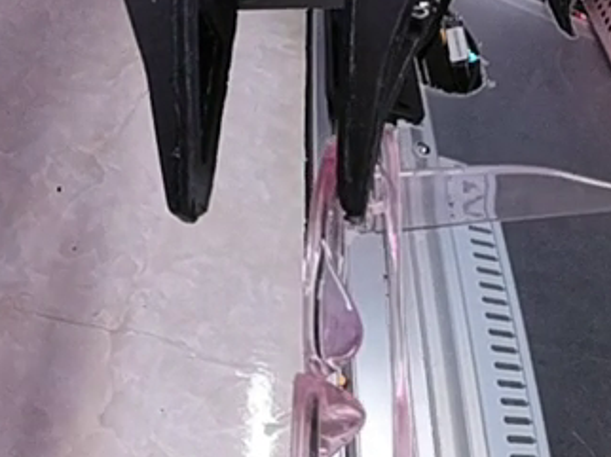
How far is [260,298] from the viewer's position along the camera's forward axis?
12.92 inches

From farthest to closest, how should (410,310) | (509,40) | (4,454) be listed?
(509,40) > (410,310) > (4,454)

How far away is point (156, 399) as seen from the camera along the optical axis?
277 mm

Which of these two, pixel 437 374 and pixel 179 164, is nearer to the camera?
pixel 179 164

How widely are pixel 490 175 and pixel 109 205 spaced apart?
258mm

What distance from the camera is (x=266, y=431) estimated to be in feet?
0.939

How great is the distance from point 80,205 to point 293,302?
0.116 metres

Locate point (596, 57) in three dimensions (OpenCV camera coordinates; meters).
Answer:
(0.314, -0.182, 0.661)

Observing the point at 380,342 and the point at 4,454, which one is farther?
the point at 380,342

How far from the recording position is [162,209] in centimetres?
33.9

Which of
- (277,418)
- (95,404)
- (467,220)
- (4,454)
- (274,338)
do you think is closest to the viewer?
(4,454)

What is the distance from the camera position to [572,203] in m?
0.470

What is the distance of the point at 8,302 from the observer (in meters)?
0.276

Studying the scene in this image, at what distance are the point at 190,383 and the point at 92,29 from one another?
9.56 inches

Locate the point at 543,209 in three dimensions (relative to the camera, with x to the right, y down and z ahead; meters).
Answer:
(0.167, -0.012, 0.452)

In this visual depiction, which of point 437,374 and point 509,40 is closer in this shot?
point 437,374

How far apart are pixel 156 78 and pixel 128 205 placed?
19.7cm

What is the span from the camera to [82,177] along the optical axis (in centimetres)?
33.2

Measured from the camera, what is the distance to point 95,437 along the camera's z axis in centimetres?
25.6

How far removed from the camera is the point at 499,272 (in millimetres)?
395

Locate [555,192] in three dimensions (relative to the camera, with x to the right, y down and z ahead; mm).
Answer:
(183, -25, 469)

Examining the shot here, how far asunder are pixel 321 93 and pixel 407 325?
179 mm

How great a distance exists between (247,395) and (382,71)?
0.193 meters
